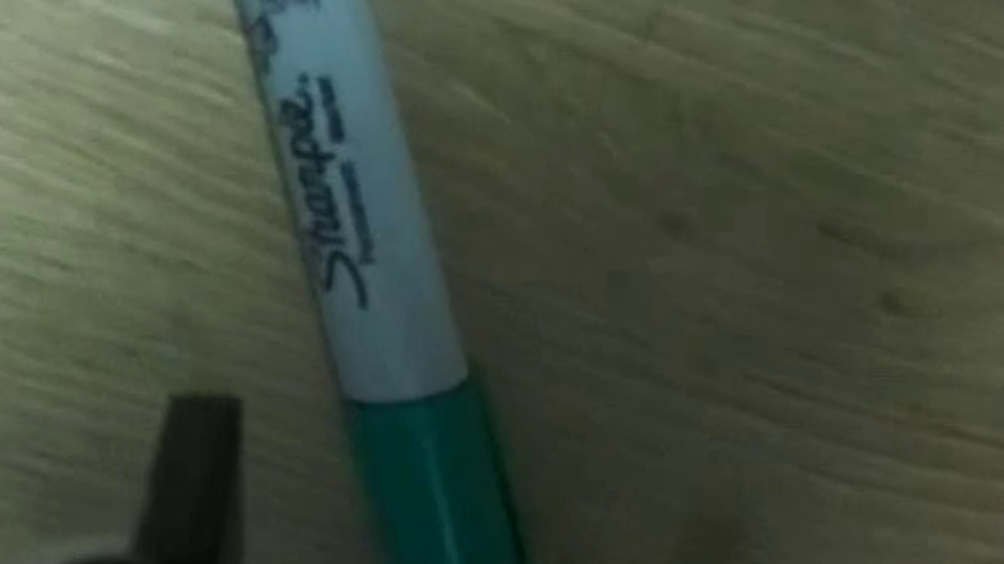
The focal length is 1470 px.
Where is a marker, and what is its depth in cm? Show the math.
Position in the image: (348, 161)
Endpoints: (299, 253), (429, 218)
Span in pixels = sqrt((429 - 299)^2 + (253 - 218)^2) = 135 px
True span ≈ 1.9 cm
Depth = focal length * true span / span in pixels = 1470 * 1.9 / 135 = 20.7 cm
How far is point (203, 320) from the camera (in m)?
0.224
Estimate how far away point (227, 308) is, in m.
0.224
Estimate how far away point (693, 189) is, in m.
0.218
